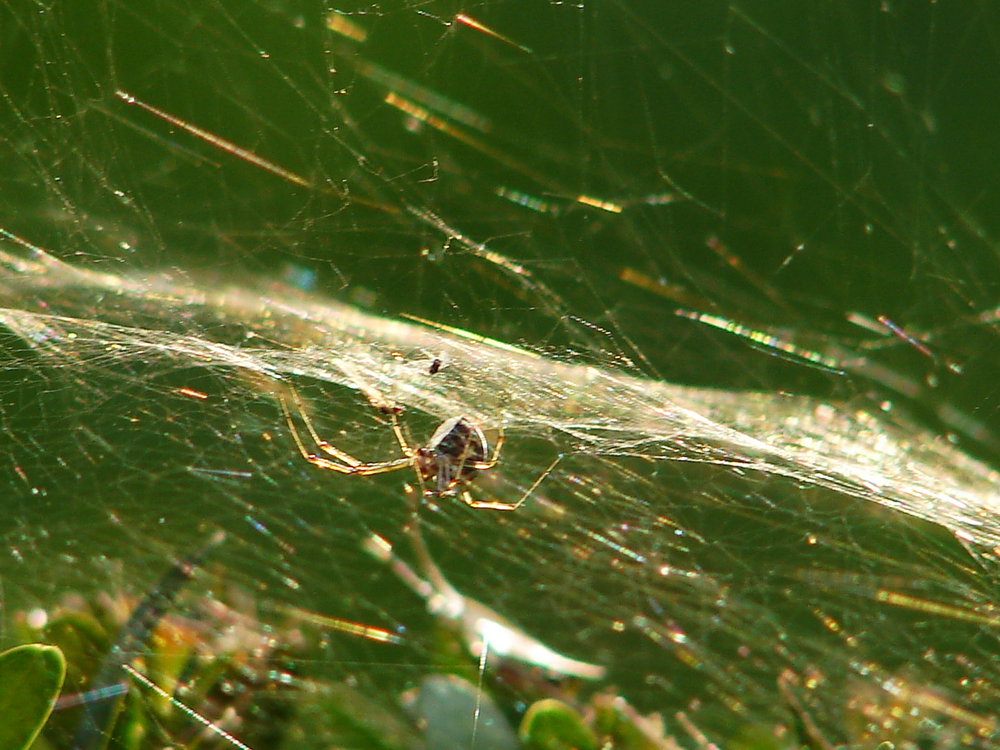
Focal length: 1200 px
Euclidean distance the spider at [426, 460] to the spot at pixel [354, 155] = 0.8 inches
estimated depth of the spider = 3.1 inches
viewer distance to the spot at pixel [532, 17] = 3.1 inches
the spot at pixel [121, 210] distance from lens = 3.1 inches
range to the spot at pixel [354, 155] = 3.2 inches
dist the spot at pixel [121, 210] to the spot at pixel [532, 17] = 1.2 inches
